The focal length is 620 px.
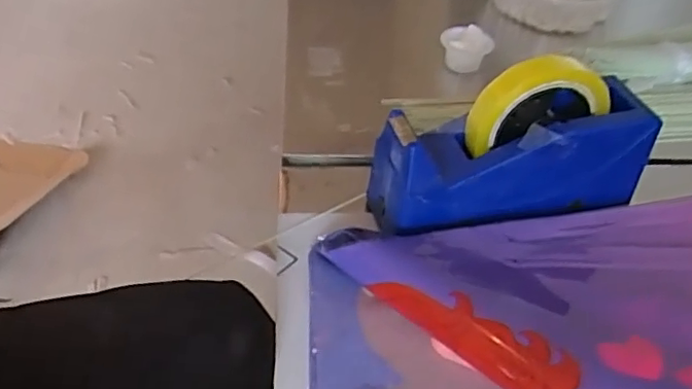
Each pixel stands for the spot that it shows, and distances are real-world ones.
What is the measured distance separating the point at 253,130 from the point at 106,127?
0.958ft

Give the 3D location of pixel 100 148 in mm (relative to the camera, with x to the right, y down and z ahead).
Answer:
(-476, -89, 1203)

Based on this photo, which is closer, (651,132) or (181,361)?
(181,361)

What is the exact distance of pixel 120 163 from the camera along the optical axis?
1.192 meters

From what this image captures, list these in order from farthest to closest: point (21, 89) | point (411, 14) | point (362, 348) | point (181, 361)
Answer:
point (411, 14) → point (21, 89) → point (362, 348) → point (181, 361)

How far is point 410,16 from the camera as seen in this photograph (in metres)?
1.530

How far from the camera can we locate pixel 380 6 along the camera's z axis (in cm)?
154.3

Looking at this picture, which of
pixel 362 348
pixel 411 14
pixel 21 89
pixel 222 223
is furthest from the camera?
pixel 411 14

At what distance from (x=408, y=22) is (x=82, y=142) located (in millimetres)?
809

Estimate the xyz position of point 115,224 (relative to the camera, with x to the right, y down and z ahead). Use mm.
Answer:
(-407, 54, 1099)

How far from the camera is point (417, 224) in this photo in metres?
0.440

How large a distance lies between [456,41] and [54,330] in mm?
468

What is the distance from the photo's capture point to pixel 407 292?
1.328ft

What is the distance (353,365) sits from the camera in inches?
15.66

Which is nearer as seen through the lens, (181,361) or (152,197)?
(181,361)

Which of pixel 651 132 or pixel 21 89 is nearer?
pixel 651 132

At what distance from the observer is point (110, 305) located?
0.376 metres

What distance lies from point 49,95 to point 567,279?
119.9cm

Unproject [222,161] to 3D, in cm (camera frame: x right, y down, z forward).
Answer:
(-24.1, -6.6, 121.7)

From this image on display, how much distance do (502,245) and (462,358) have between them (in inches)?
3.57

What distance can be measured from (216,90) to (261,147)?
9.15 inches

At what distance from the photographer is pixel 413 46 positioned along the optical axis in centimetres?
158.9

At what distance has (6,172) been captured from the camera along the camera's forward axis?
110.9cm
